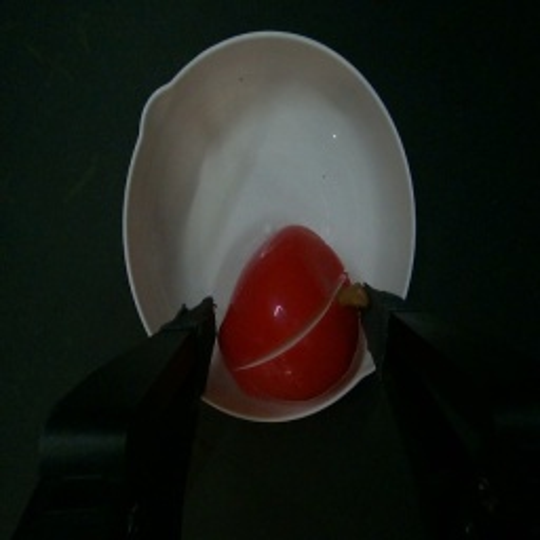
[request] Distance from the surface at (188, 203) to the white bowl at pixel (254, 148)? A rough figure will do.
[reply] about 4 centimeters
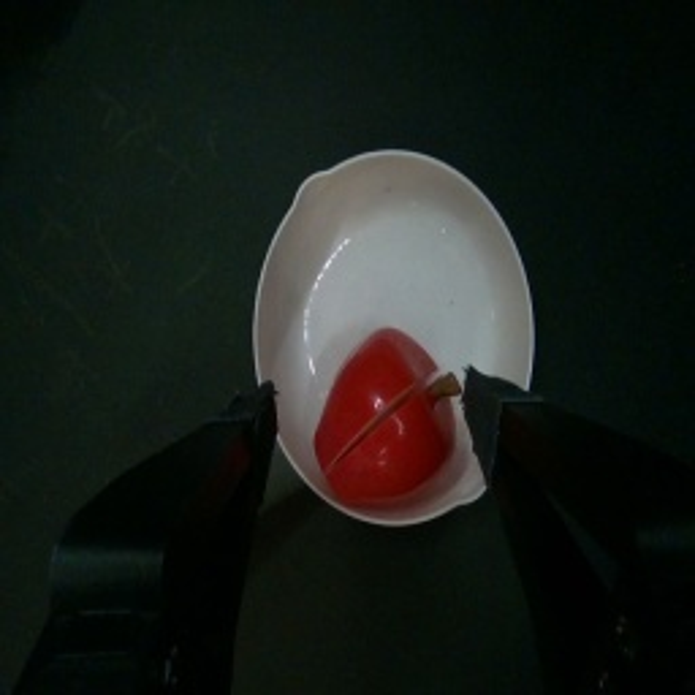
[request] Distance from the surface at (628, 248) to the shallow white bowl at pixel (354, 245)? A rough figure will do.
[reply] about 13 centimeters
